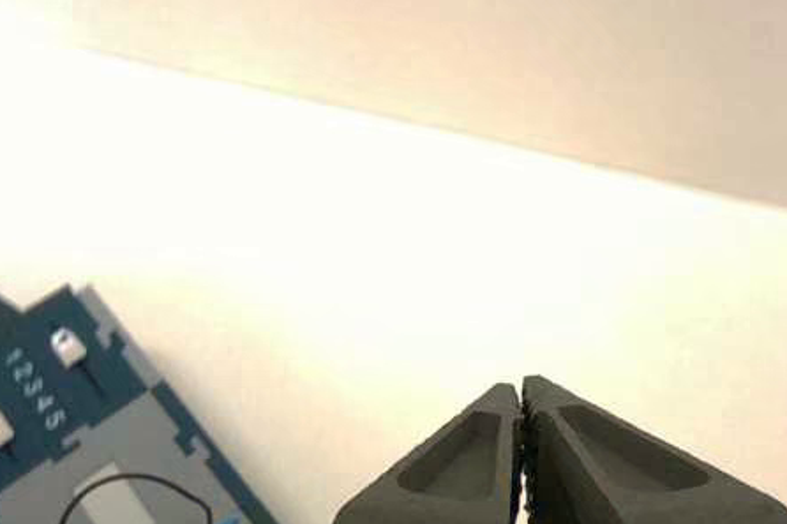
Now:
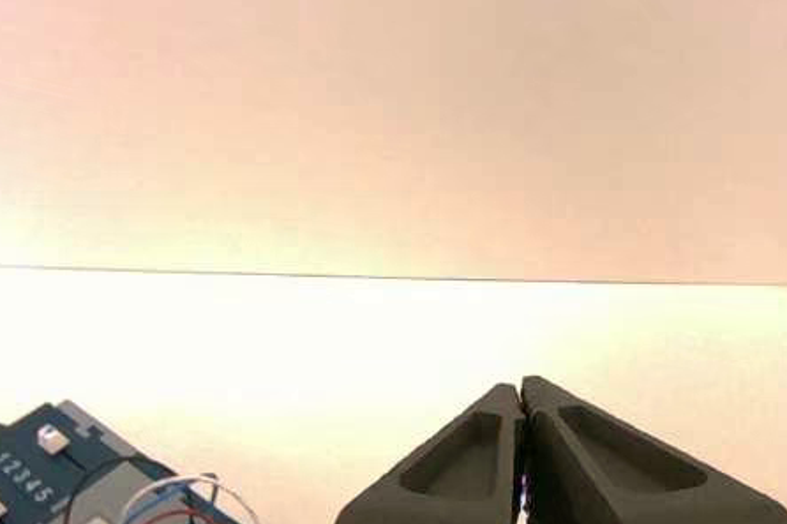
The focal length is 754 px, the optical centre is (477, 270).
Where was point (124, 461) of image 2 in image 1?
[146, 391]
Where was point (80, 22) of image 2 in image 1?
out of view
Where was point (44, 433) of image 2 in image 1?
[59, 340]
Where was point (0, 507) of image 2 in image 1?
[7, 431]
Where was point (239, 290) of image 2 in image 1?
[301, 127]
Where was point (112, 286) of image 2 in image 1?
[160, 94]
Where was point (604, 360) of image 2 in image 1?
[717, 316]
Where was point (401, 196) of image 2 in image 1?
[508, 57]
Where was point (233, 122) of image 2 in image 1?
out of view
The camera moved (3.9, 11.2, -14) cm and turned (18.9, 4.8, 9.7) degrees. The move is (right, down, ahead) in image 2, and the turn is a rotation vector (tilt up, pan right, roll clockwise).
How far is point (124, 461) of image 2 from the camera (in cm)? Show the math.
Match in image 1: (146, 391)
Lens distortion: small
With the camera's turn undone = (146, 391) rotated by (-18.9, -4.8, -9.7) degrees = (69, 757)
Parallax in y = 757 - 461 = 296 px
Pixels from centre = 757 - 270 = 487 px
Depth = (focal length * move down - pixels from centre * move ahead) / parallax = (754 * 11.2 - 487 * (-14)) / 296 = (8444.8 - (-6818)) / 296 = 15262.8 / 296 = 51.6 cm
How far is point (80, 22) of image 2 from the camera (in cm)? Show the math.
Match in image 1: out of view, so can't triangulate
Depth ~ 72.1 cm
